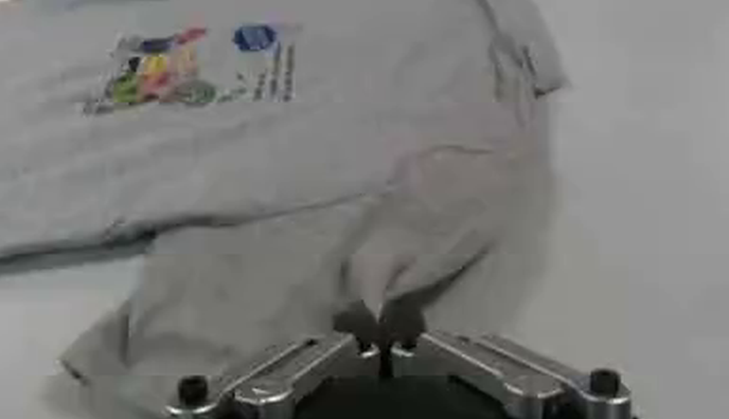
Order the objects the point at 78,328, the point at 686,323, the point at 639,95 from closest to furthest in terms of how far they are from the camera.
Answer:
the point at 686,323
the point at 78,328
the point at 639,95

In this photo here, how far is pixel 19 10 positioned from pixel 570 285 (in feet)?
2.01

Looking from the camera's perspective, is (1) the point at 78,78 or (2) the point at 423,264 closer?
(2) the point at 423,264

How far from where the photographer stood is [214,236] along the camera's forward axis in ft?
1.01

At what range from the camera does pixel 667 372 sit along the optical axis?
0.23 meters

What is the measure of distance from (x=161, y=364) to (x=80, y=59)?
35.2cm

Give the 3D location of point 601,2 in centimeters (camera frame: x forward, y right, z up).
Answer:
(48.9, 18.7, 16.3)

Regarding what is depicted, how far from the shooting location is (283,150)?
1.191 feet

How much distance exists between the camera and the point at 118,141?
0.39 metres

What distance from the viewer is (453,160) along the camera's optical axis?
13.19 inches

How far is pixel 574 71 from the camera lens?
404 mm

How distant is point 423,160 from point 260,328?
0.440 ft

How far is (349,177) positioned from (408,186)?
0.04 m

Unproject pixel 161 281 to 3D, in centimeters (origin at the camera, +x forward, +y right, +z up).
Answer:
(27.9, -9.0, -3.2)

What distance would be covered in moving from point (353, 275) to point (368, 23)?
28.9 centimetres

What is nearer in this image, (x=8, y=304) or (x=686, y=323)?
(x=686, y=323)

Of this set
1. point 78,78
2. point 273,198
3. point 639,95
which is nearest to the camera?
point 273,198

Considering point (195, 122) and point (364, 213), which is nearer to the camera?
point (364, 213)

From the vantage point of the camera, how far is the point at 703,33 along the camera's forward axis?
1.405 ft

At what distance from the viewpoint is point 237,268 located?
28.4cm

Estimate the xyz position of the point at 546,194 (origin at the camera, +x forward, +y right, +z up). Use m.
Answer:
(0.311, 0.090, 0.008)

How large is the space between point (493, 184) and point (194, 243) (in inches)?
5.93

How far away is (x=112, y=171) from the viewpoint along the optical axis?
1.195 ft
